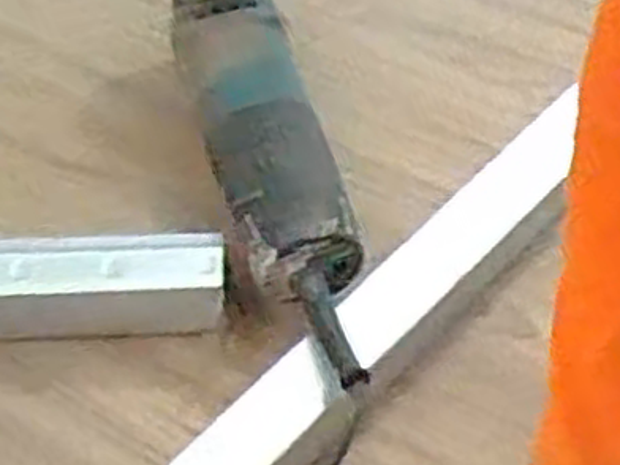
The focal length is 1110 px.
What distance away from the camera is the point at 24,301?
562 mm

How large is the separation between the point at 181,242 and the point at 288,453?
0.132 meters

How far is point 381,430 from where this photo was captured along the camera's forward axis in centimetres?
54.1

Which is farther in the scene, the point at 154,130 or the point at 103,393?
the point at 154,130

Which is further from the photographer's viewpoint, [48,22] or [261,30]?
[48,22]

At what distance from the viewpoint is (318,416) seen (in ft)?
1.703

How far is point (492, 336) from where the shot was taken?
577 mm

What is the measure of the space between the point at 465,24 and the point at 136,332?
312 mm

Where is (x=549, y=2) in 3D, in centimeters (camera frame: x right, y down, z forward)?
(15.9, -15.2, 72.8)

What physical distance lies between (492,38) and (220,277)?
0.272 m

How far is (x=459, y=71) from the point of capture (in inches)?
27.95

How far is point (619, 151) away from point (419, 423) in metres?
0.280

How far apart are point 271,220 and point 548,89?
0.241 meters

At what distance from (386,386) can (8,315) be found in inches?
7.58

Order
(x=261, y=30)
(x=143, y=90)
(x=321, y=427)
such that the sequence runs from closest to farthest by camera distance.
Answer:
1. (x=321, y=427)
2. (x=261, y=30)
3. (x=143, y=90)

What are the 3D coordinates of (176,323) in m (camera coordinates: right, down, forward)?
(-0.067, 0.046, 0.564)

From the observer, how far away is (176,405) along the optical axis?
55.8 cm

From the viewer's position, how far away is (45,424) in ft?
1.842

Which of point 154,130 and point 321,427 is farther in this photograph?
point 154,130

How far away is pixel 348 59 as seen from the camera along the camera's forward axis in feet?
2.335

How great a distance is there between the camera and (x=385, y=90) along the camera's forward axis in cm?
70.2

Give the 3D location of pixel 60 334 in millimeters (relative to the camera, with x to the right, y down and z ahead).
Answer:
(-125, 52, 566)

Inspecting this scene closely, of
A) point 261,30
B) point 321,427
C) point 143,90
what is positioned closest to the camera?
point 321,427
